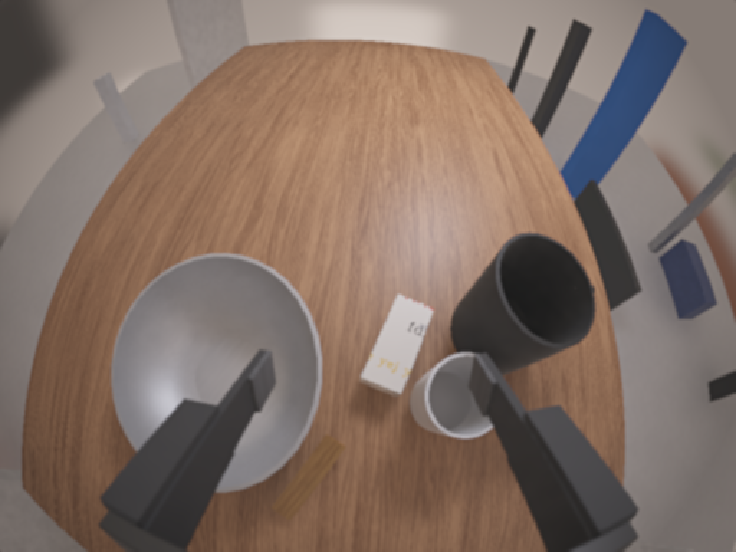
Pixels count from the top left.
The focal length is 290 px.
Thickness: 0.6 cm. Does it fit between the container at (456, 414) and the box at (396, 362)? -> Yes.
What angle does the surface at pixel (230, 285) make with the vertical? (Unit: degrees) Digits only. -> 32
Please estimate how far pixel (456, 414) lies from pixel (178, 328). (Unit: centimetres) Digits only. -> 26.6
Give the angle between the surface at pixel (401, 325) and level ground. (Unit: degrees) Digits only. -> 0
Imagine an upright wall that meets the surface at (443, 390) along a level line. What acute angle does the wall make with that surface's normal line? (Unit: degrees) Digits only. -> 0
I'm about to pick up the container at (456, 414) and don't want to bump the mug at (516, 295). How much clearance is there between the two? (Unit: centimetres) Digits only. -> 1.3
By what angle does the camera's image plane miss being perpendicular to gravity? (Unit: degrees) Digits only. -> 28
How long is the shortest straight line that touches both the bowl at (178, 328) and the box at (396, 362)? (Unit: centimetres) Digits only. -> 3.5
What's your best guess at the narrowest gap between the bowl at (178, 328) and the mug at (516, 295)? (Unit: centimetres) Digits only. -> 11.7
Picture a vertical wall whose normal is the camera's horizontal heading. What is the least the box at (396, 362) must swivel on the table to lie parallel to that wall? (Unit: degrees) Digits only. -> 66
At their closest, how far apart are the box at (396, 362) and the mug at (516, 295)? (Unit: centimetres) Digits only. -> 2.4
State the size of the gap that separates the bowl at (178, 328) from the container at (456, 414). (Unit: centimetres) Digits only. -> 6.8
